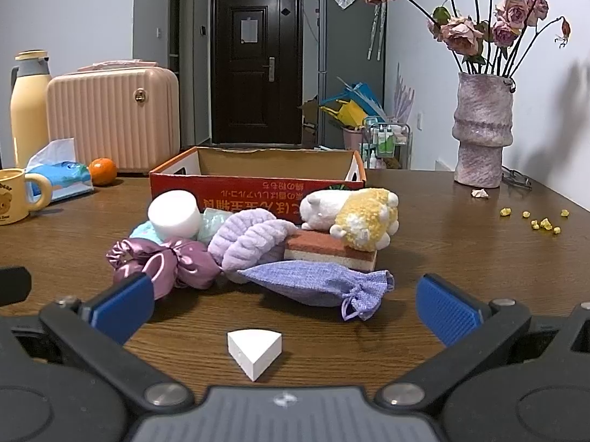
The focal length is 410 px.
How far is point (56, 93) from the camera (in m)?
0.805
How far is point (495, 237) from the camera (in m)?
0.541
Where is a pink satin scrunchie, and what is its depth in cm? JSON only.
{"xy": [166, 262], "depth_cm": 37.1}
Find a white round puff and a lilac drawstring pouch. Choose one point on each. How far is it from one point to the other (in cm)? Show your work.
White round puff: at (174, 216), depth ≈ 44.4 cm
Lilac drawstring pouch: at (318, 281), depth ≈ 35.5 cm
Offset in the image plane ≈ 16.3 cm
Depth offset = 44.4 − 35.5 = 8.9 cm
Total distance = √(offset in the image plane² + depth offset²) = √(16.3² + 8.9²) = 18.6 cm
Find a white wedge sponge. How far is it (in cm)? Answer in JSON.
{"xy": [256, 351], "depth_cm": 29.0}
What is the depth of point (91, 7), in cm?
276.3
